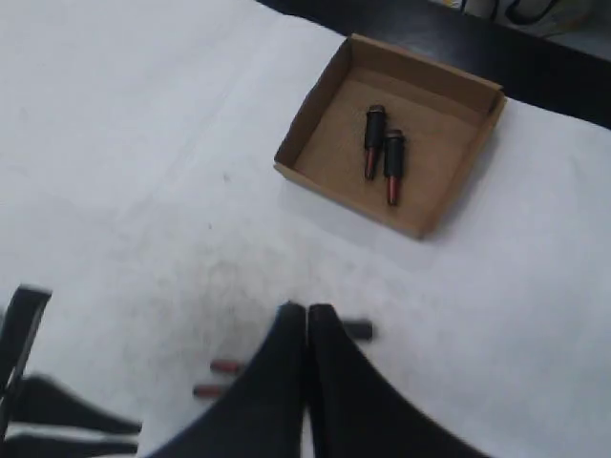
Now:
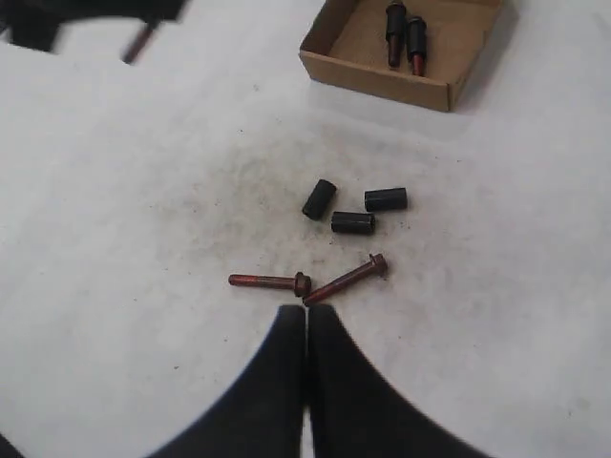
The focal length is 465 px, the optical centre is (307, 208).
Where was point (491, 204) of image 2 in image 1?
[449, 348]
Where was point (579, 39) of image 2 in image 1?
[548, 180]
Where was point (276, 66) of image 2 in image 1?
[249, 153]
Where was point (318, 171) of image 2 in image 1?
[287, 285]
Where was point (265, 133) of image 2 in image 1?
[237, 232]
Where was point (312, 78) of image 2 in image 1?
[285, 178]
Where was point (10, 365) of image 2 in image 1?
out of view
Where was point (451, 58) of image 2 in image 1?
[424, 179]
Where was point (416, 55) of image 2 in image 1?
[392, 177]
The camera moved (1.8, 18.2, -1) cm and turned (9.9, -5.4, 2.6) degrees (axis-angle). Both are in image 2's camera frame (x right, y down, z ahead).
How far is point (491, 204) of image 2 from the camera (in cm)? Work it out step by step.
Match in image 1: (449, 348)
Lens distortion: small
With the camera's turn undone = (449, 348) rotated by (-9.9, 5.4, -2.6) degrees = (520, 440)
Shift in y = 440 - 204 = 236 px
Pixels from centre = 440 - 208 = 232 px
Depth = (focal length × move down - pixels from centre × move ahead) / shift = (465 × 18.2 - 232 × (-1)) / 236 = (8463 - (-232)) / 236 = 8695 / 236 = 36.8 cm
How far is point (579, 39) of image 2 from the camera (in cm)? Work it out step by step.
Match in image 1: (548, 180)
Lens distortion: small
With the camera's turn undone = (548, 180) rotated by (-9.9, 5.4, -2.6) degrees = (608, 249)
Shift in y = 249 - 39 = 210 px
Pixels from centre = 249 - 208 = 41 px
Depth = (focal length × move down - pixels from centre × move ahead) / shift = (465 × 18.2 - 41 × (-1)) / 210 = (8463 - (-41)) / 210 = 8504 / 210 = 40.5 cm
